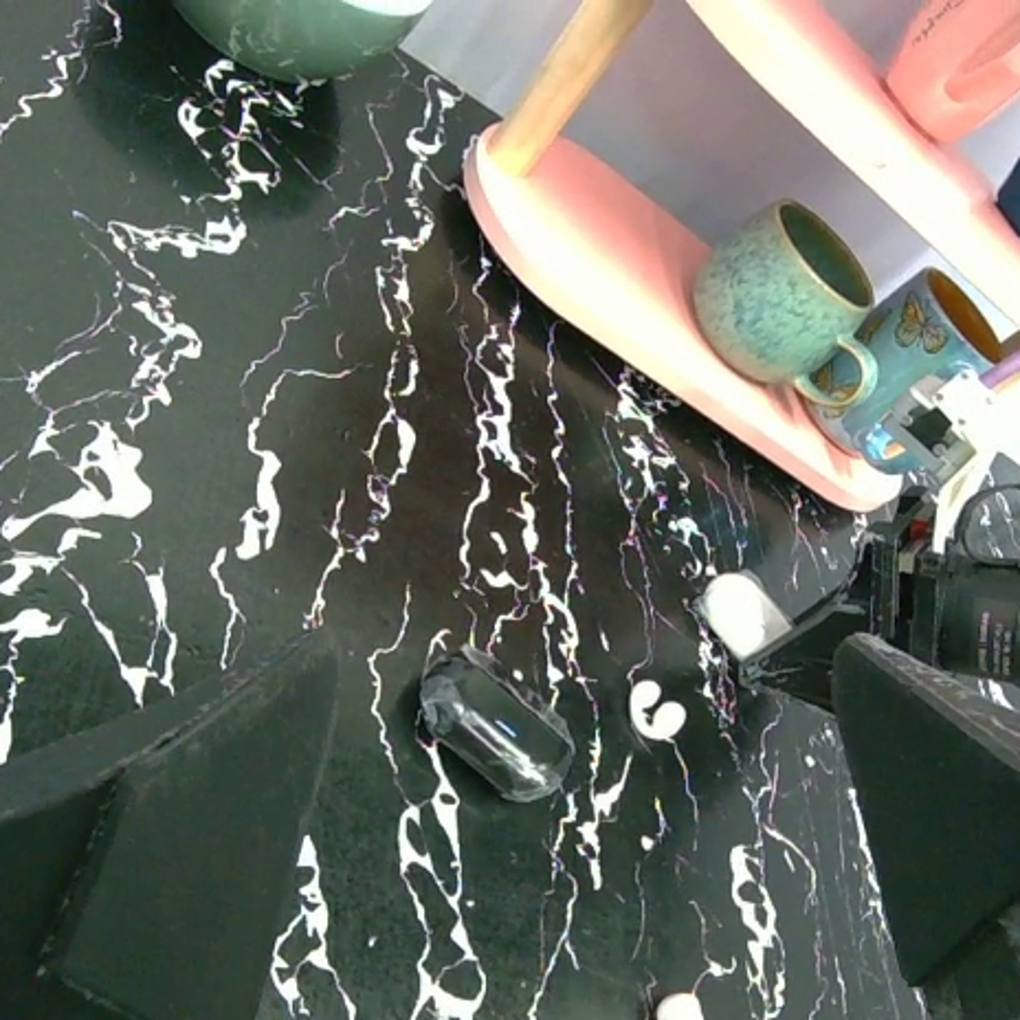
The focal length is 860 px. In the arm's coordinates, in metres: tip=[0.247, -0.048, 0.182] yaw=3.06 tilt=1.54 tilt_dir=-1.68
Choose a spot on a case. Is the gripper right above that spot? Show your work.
Case: pixel (744, 616)
Going straight down, the gripper lands at: (241, 885)
Gap right in the picture ≈ 0.218 m
Gap up in the picture ≈ 0.172 m
Picture right, in the arm's axes = (cos(yaw), sin(yaw)) = (cos(3.06), sin(3.06)) = (-0.997, 0.082)
Picture up, in the arm's axes = (-sin(yaw), cos(yaw)) = (-0.082, -0.997)
Move = gap right * picture right + gap up * picture up = 0.218 * (-0.997, 0.082) + 0.172 * (-0.082, -0.997) = (-0.231, -0.154) m
Goal = tip + move = (0.247, -0.048) + (-0.231, -0.154) = (0.016, -0.202) m
Length of the move = sqrt((-0.231)^2 + (-0.154)^2) = 0.278 m
Lined up (within 0.02 m)? 0.278 >= 0.02, so no
